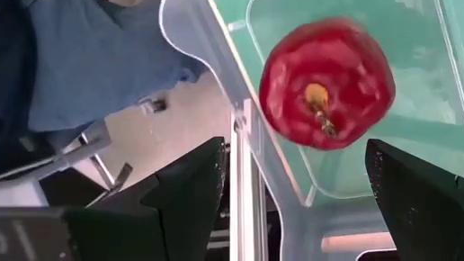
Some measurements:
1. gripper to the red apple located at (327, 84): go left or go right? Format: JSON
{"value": "right"}
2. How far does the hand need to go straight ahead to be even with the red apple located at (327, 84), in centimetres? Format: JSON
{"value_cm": 2.1}
